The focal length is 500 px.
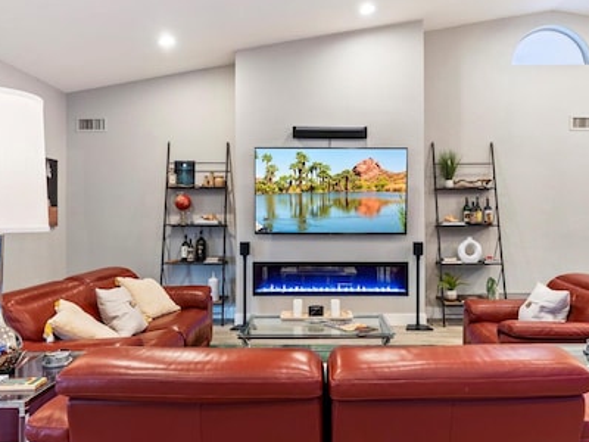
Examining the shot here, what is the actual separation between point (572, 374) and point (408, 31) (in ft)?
16.9

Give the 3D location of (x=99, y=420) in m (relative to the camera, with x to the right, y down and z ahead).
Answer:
(-0.58, 0.60, 1.54)

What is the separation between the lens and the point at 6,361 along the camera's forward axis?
2190 mm

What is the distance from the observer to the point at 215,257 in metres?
6.32

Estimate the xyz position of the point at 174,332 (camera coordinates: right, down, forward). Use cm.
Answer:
(-85, 79, 361)

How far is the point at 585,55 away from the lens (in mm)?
6229

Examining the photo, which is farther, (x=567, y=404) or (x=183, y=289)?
(x=183, y=289)

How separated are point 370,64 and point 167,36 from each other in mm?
2291

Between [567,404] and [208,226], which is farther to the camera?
[208,226]

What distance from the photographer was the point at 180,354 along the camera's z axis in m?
1.57

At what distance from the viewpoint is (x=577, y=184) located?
242 inches

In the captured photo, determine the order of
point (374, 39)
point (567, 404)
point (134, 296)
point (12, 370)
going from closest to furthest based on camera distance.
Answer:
point (567, 404) < point (12, 370) < point (134, 296) < point (374, 39)

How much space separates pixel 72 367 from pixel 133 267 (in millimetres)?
5064

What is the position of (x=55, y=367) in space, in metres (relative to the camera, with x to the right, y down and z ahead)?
(-1.05, 0.64, 2.26)

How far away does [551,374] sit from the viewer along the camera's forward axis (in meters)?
1.44

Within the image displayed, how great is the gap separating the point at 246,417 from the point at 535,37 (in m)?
6.55

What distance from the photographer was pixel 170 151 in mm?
6322

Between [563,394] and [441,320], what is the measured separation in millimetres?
4829

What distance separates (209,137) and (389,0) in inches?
106

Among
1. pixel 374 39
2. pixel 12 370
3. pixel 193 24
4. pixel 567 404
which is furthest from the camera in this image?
pixel 374 39

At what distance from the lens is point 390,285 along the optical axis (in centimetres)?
592

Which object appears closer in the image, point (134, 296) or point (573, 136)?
point (134, 296)

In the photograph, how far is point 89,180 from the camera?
21.0 ft
